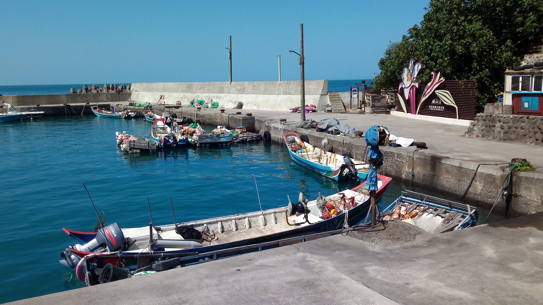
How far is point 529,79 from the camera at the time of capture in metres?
19.6

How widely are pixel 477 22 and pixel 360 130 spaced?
9.56 m

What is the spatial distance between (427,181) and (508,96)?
267 inches

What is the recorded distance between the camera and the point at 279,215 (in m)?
12.6

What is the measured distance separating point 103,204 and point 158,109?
3573 cm

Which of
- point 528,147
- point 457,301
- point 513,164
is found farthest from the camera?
point 528,147

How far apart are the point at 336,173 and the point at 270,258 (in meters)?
13.0

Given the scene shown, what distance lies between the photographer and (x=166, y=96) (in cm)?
6110

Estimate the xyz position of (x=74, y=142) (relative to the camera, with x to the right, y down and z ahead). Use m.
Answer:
(-17.26, -0.87, 35.46)

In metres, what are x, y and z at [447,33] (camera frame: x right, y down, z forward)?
(11.24, -7.62, 26.96)

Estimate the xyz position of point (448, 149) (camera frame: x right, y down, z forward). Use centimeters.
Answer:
(787, -11, 1869)

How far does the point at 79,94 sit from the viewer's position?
63981mm

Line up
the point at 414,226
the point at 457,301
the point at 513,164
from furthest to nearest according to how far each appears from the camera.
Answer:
1. the point at 513,164
2. the point at 414,226
3. the point at 457,301

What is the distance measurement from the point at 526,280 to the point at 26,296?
10.8m

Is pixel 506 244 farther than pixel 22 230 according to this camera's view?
No

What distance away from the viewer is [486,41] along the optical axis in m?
24.7

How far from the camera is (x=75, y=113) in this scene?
61.7 m

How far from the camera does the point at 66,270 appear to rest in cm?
1140

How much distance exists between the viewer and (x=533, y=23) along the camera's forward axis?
24.5m

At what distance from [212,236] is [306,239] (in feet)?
9.32

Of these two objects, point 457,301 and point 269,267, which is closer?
point 457,301

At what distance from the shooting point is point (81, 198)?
18612 mm

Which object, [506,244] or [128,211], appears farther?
[128,211]
